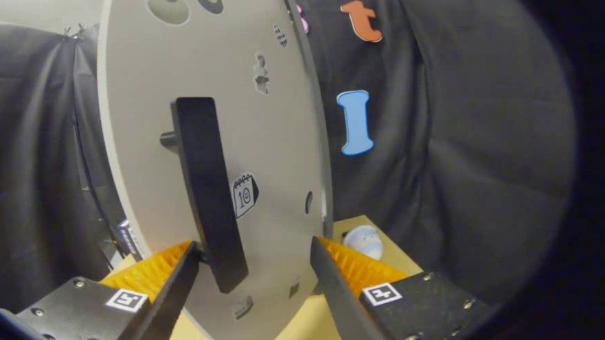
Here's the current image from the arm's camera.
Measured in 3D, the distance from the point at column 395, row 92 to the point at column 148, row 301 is 117.6 cm.
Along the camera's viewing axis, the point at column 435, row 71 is 91.7 cm out.
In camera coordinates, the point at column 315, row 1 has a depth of 78.0 cm.
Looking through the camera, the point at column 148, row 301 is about 6.3 cm away.
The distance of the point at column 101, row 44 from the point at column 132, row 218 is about 12.6 cm.
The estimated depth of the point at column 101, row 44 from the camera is 7.1 cm.
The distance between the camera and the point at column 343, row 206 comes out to 107.9 cm.
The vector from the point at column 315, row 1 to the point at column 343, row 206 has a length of 114.8 cm.
